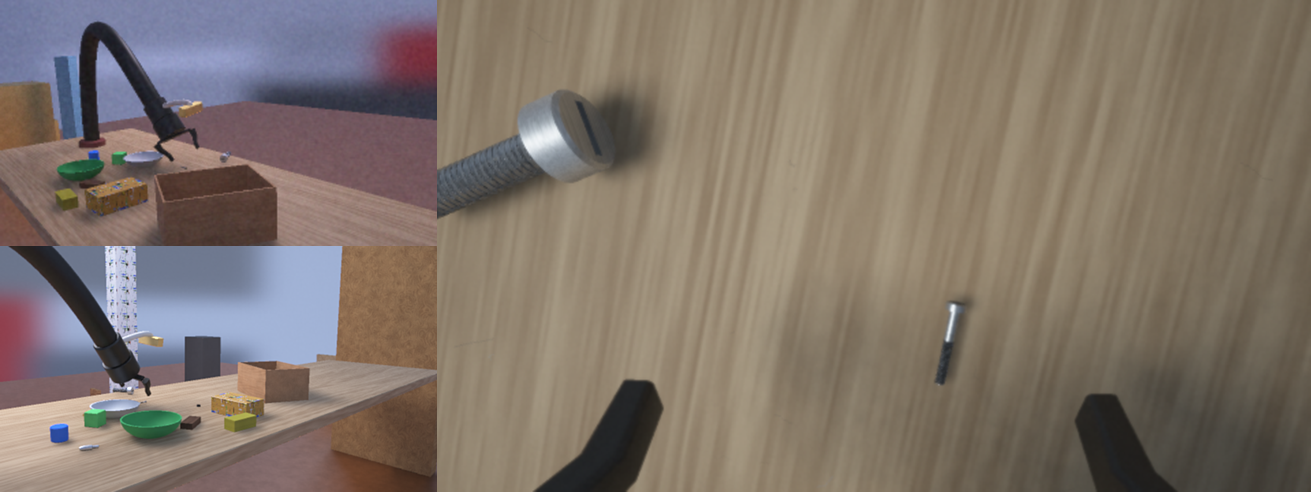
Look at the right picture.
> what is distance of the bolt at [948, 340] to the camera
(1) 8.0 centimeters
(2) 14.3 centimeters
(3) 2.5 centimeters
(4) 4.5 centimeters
2
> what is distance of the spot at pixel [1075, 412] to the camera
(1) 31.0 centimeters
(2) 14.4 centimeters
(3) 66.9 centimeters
2
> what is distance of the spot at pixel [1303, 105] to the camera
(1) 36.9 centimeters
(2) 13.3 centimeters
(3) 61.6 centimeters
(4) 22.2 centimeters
2
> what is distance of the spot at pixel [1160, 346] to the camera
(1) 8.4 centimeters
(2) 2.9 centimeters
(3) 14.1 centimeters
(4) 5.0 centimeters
3
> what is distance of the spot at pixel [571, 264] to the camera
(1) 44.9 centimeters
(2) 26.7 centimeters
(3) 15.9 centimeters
3
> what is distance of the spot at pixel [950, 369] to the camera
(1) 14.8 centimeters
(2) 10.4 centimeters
1
